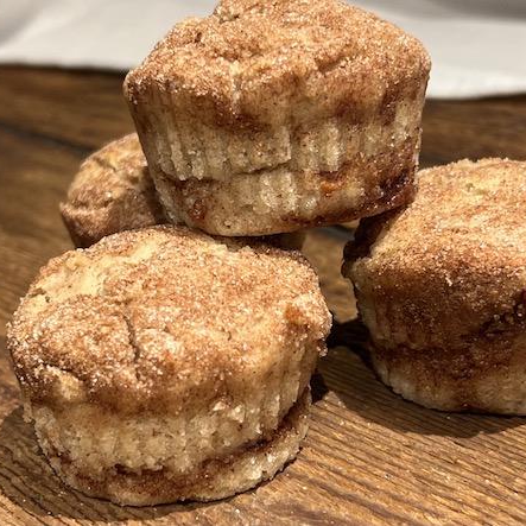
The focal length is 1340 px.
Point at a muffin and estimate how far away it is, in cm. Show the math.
Pixel: (169, 363)
Edge pixels: (21, 387), (323, 340)
Size in the image = √((323 − 21)² + (387 − 340)²) = 306 px
Actual size ≈ 6.8 cm
Depth = focal length × actual size / size in the image = 1340 × 6.8 / 306 = 29.8 cm
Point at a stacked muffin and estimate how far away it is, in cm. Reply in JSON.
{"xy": [495, 287], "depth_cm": 31.1}
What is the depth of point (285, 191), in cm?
31.6
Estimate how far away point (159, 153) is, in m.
0.326
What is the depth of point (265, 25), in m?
0.315
